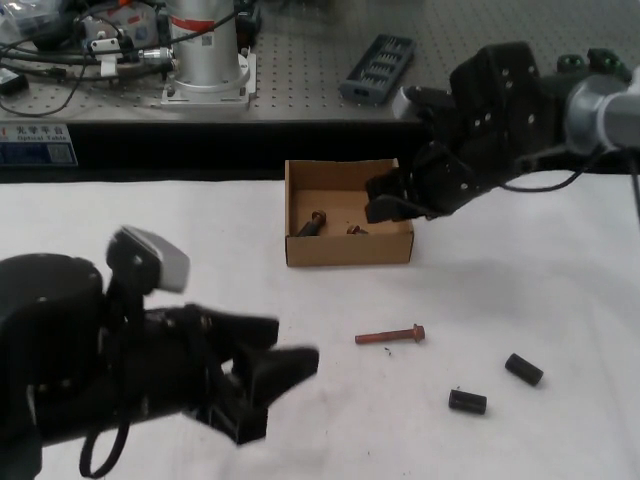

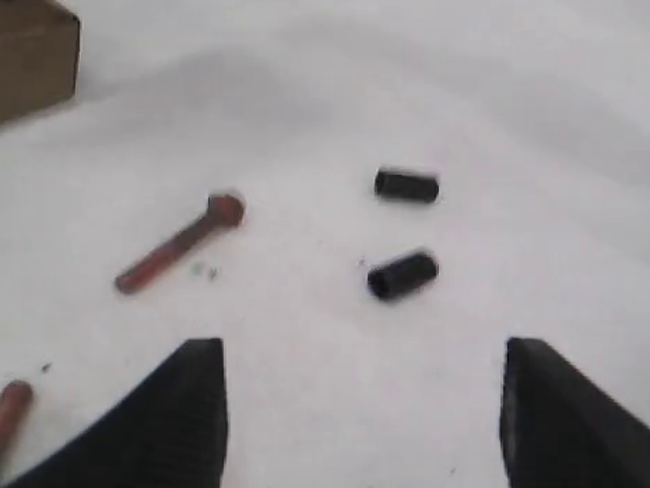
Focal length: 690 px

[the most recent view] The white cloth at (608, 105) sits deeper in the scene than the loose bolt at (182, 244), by 32.1 cm.
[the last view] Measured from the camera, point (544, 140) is 57.4 cm away.
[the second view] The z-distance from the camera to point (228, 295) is 33.5 cm.
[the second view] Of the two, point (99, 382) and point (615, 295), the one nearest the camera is point (99, 382).
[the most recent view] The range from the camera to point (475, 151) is 52.1 cm.
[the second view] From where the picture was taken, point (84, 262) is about 32.4 cm away.
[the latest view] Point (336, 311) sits 34.9 cm from the camera.
